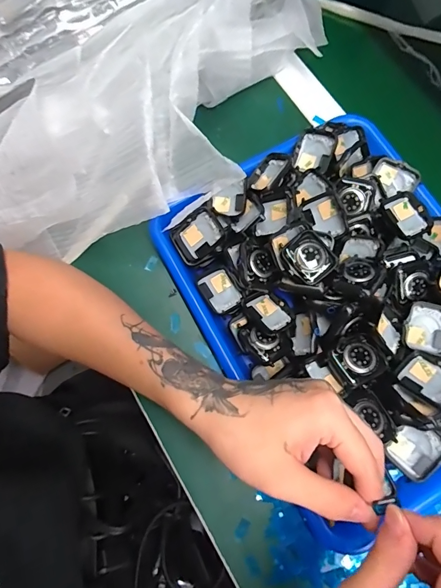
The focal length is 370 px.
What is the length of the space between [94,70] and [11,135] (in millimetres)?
87

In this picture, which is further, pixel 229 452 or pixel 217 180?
pixel 217 180

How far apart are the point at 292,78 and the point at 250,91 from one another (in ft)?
0.224

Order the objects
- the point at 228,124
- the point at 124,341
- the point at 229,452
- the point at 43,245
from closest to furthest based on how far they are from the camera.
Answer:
the point at 229,452 < the point at 124,341 < the point at 43,245 < the point at 228,124

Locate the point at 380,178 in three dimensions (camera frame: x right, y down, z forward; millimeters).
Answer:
(153, -111, 352)

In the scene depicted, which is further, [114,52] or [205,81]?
[205,81]

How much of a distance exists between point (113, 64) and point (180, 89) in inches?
2.29

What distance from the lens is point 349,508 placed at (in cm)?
21.5

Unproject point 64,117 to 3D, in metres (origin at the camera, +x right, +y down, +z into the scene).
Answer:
(-0.131, -0.148, 0.308)

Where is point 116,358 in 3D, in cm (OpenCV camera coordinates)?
(-7.6, 4.7, 26.7)

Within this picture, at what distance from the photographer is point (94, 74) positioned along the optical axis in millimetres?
300

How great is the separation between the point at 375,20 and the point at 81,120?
0.380 m

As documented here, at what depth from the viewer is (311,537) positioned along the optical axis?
11.74 inches

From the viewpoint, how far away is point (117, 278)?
1.206ft

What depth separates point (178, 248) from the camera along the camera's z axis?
1.126 ft

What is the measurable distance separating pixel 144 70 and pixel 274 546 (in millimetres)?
392

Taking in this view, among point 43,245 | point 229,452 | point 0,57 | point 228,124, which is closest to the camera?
point 229,452

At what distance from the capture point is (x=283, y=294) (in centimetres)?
33.3

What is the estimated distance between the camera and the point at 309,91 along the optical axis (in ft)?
1.524

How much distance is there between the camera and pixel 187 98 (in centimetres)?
30.6

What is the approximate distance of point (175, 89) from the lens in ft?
0.977

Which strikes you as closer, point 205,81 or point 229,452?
point 229,452
